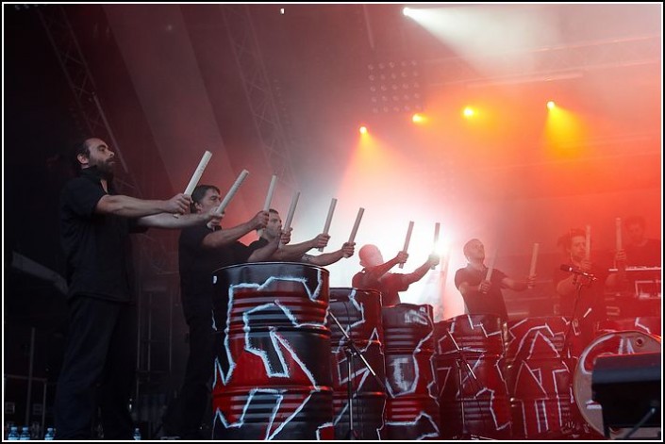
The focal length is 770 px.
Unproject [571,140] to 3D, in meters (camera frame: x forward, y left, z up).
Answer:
(8.69, -2.69, 0.91)

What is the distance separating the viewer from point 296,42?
7816mm

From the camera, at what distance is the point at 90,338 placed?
3.34 meters

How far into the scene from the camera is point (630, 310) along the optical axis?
231 inches

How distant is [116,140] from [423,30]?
3221 millimetres

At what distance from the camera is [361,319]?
3.89 metres

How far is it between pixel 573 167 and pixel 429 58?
7.37 ft

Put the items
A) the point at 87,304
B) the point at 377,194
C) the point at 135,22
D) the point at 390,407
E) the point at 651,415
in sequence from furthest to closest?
1. the point at 377,194
2. the point at 135,22
3. the point at 390,407
4. the point at 87,304
5. the point at 651,415

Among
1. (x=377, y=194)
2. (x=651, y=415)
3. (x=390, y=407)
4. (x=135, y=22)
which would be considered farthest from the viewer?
(x=377, y=194)

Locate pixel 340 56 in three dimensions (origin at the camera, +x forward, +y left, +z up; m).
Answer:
(7.96, -0.09, 1.72)

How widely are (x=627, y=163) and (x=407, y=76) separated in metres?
2.82

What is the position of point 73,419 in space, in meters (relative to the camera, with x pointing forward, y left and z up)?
(3.19, 1.07, -0.82)

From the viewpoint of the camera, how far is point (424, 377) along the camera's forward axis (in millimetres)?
4281

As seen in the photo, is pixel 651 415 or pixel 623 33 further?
pixel 623 33

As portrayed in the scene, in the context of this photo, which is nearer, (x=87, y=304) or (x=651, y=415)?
(x=651, y=415)

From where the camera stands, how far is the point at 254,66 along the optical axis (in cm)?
762

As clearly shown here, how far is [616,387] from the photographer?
108 inches

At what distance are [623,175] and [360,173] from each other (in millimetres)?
3027

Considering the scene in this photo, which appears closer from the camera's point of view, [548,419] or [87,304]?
[87,304]

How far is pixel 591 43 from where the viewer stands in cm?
778

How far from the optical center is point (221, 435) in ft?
10.5

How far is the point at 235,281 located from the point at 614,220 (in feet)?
21.5

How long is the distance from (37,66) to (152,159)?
1436mm
